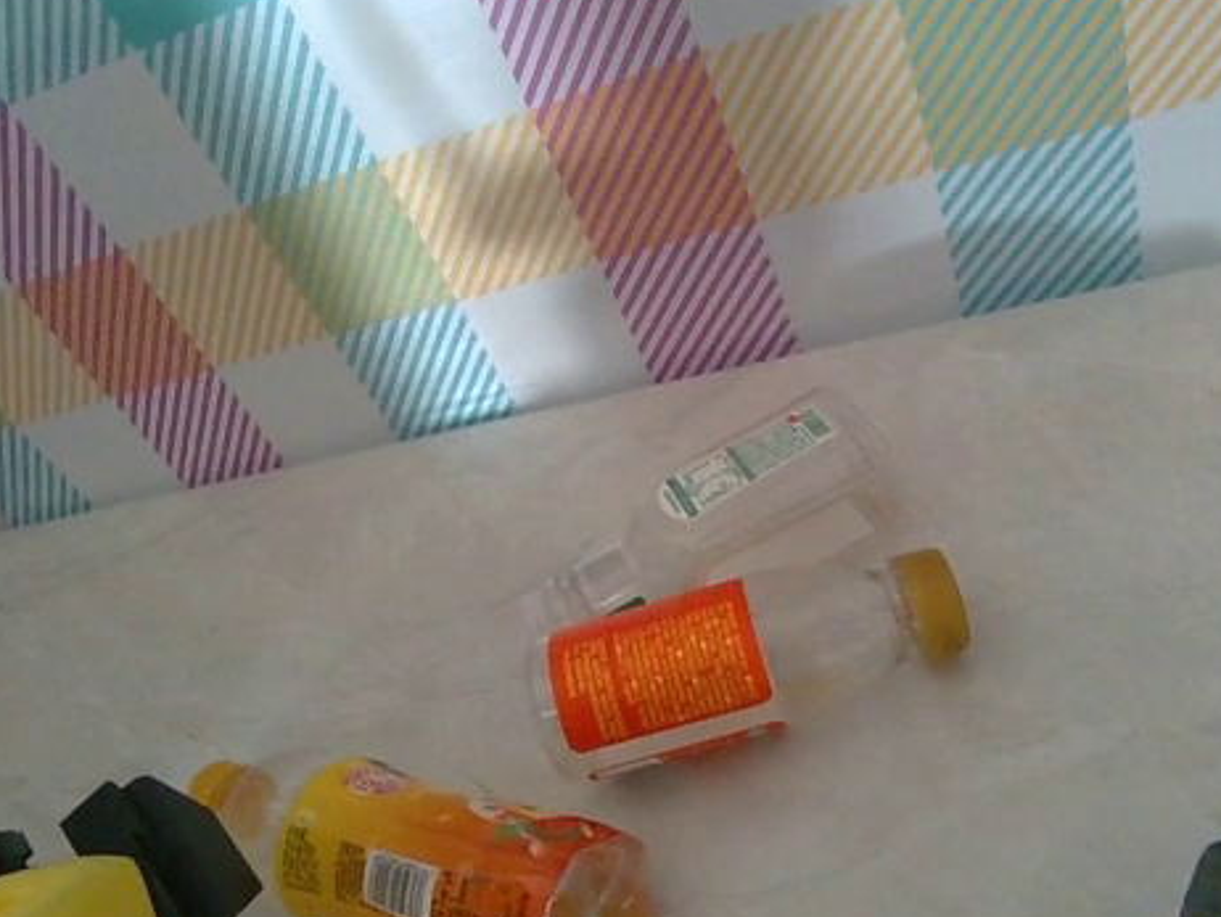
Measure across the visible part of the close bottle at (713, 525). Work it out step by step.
Physical span ≈ 15.9 cm
Endpoints: (529, 618), (878, 443)
Span in the image = √((878 - 529)² + (618 - 443)²) = 390 px
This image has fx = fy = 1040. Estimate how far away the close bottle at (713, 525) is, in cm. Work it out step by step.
Depth = focal length · physical span / span in the image = 1040 · 15.9 / 390 = 42.4 cm
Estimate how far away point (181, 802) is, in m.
0.343
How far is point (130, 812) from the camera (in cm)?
32.1
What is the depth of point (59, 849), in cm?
50.0
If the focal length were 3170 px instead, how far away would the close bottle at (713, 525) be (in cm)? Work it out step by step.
Depth = focal length · physical span / span in the image = 3170 · 15.9 / 390 = 129.2 cm
